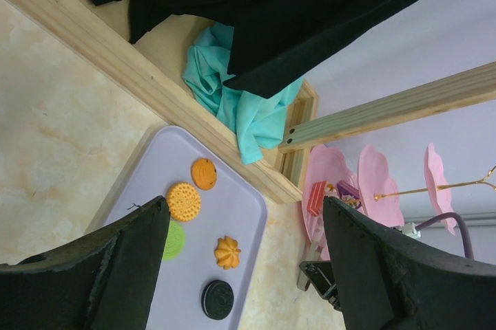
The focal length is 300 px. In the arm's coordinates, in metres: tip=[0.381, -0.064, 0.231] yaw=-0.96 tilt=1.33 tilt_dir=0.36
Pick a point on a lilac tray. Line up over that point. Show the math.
Lilac tray: at (233, 211)
Where the gripper would land: (88, 237)
Error right in the picture ≈ 0.190 m
Error up in the picture ≈ 0.053 m
Picture right, in the arm's axes = (cos(yaw), sin(yaw)) = (cos(-0.96), sin(-0.96)) = (0.574, -0.819)
Picture up, in the arm's axes = (-sin(yaw), cos(yaw)) = (0.819, 0.574)
Move = error right × picture right + error up × picture up = 0.190 × (0.574, -0.819) + 0.053 × (0.819, 0.574) = (0.152, -0.125) m
Target = tip + move = (0.381, -0.064) + (0.152, -0.125) = (0.533, -0.189) m
Distance to move = √(0.152² + (-0.125)²) = 0.197 m
Lined up before the move (within 0.02 m)? 0.197 ≥ 0.02, so no
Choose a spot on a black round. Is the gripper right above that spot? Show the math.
Black round: at (217, 295)
Where the gripper would land: (88, 237)
Error right in the picture ≈ 0.159 m
Error up in the picture ≈ -0.059 m
Picture right, in the arm's axes = (cos(yaw), sin(yaw)) = (cos(-0.96), sin(-0.96)) = (0.574, -0.819)
Picture up, in the arm's axes = (-sin(yaw), cos(yaw)) = (0.819, 0.574)
Move = error right × picture right + error up × picture up = 0.159 × (0.574, -0.819) + (-0.059) × (0.819, 0.574) = (0.043, -0.164) m
Target = tip + move = (0.381, -0.064) + (0.043, -0.164) = (0.424, -0.228) m
Distance to move = √(0.043² + (-0.164)²) = 0.170 m
Lined up (within 0.02 m)? 0.170 ≥ 0.02, so no
